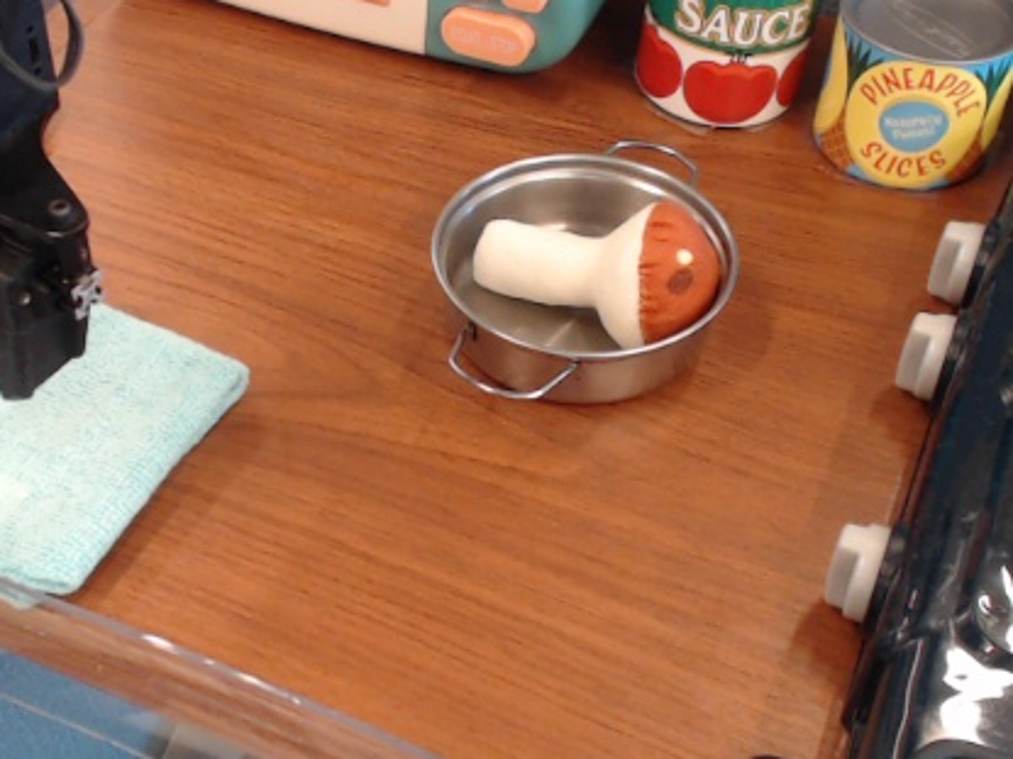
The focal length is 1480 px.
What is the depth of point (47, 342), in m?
0.393
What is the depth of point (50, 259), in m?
0.364
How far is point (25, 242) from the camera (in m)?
0.358
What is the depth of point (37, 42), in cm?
36.4
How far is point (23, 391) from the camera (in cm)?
38.9
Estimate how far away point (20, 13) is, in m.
0.355
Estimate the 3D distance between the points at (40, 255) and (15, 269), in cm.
0.7
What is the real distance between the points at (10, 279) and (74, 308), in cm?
1.7
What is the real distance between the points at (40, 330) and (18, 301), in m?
0.029
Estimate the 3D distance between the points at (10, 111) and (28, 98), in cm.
0.6
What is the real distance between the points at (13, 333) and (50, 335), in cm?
2.5
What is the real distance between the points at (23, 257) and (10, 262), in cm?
0.3
